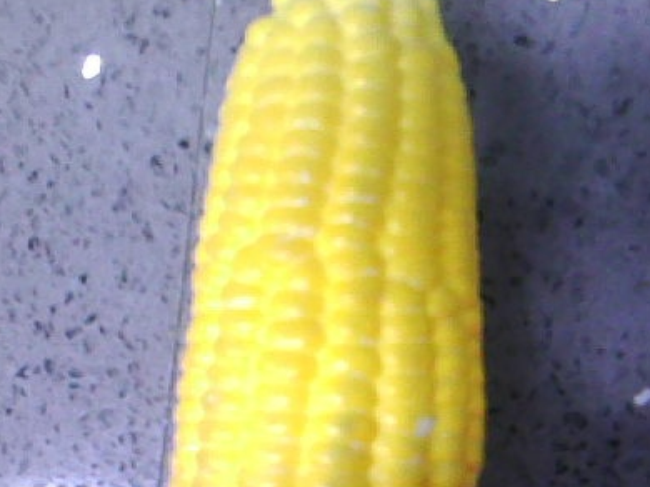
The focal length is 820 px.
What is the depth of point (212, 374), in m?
0.115
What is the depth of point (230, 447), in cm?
11.1
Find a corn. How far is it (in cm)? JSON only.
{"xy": [330, 446], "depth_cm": 10.7}
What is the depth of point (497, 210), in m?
0.155
